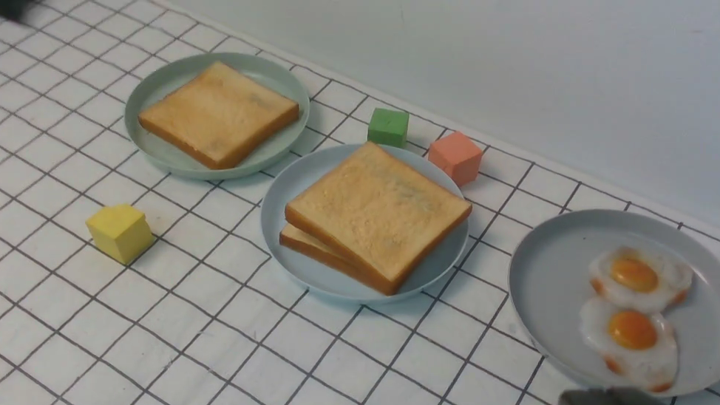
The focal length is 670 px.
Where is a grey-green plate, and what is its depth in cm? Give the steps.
Location: (171, 76)
Edges: (125, 116), (307, 116)
Apparent span = 307 - 125 = 182 px
Real span: about 19.0 cm
Depth = focal length * real span / apparent span = 670 * 19.0 / 182 = 69.9 cm
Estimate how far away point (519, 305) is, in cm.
56.0
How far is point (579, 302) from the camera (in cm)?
56.5
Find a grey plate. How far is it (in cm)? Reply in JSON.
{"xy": [556, 252], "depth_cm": 60.0}
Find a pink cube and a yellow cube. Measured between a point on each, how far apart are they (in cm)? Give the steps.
Pink cube: pixel (454, 156), depth: about 63.3 cm
Yellow cube: pixel (119, 227), depth: about 57.1 cm
Offset across the image: about 30.5 cm
Depth offset = 63.3 - 57.1 = 6.2 cm
Total distance = sqrt(offset across the image^2 + depth offset^2) = sqrt(30.5^2 + 6.2^2) = 31.1 cm
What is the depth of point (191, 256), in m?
0.599
